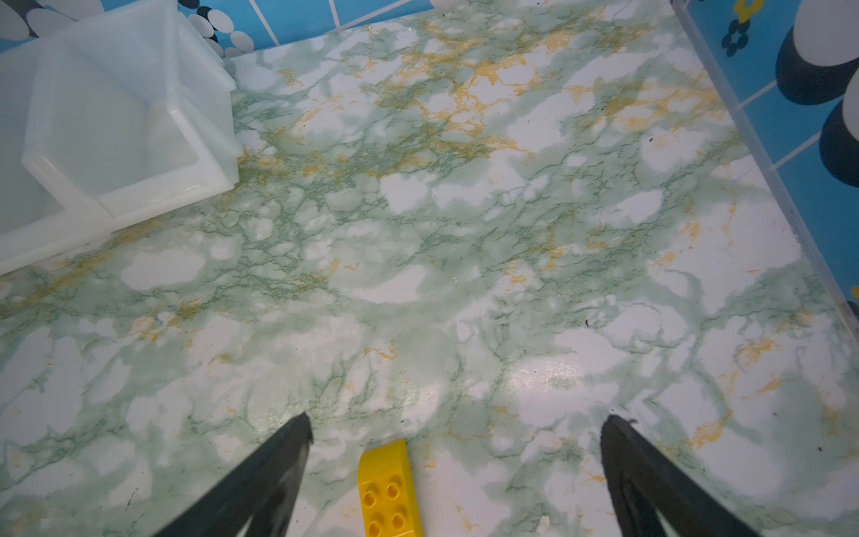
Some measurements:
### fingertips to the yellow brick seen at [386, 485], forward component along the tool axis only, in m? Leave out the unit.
0.06

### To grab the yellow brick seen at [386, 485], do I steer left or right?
left

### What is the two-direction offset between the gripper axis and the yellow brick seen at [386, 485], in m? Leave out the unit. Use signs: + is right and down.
-0.04, 0.13

